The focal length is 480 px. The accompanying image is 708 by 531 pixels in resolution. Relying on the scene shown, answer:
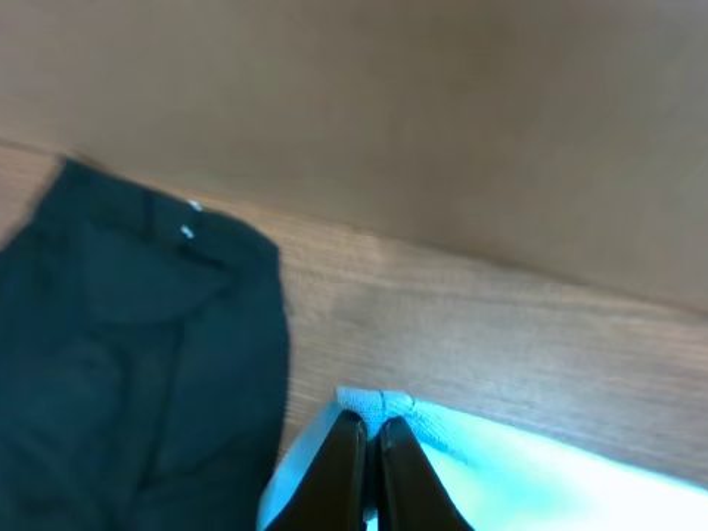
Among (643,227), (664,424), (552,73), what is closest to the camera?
(552,73)

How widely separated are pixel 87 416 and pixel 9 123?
256mm

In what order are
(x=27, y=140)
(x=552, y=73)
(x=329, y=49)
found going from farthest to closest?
(x=27, y=140) > (x=329, y=49) > (x=552, y=73)

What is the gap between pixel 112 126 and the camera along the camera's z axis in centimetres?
35.8

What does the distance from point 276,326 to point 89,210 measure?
18.3cm

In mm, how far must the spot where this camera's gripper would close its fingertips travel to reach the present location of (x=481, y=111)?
181

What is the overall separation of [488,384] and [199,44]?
0.956ft

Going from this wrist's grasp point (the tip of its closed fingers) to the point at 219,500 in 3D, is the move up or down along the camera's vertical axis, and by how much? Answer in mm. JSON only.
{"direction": "down", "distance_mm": 123}

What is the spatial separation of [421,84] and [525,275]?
218 mm

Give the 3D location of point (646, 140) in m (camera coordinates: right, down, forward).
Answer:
(0.135, -0.057, 0.214)

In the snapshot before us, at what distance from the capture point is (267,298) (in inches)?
14.89

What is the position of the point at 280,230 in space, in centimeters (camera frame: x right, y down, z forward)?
(-6.2, -3.0, 41.3)

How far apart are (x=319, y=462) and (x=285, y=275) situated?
330 mm

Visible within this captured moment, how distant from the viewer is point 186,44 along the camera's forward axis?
24.8 centimetres

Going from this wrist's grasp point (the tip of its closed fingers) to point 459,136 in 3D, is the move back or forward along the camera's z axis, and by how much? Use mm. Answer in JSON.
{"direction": "forward", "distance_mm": 157}

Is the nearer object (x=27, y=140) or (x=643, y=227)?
(x=643, y=227)

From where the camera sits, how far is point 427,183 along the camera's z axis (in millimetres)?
308

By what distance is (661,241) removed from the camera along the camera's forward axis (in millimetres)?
289

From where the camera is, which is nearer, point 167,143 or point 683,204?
point 683,204

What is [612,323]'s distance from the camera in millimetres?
370

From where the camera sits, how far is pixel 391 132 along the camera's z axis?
0.871 feet

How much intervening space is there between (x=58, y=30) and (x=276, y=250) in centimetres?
20.3

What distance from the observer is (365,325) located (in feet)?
1.24

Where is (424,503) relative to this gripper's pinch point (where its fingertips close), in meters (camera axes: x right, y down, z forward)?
(0.005, -0.004, -0.035)

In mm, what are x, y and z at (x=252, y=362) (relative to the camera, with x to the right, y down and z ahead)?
(-74, 71, 358)

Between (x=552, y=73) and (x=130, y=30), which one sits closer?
(x=552, y=73)

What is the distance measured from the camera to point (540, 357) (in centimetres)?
36.2
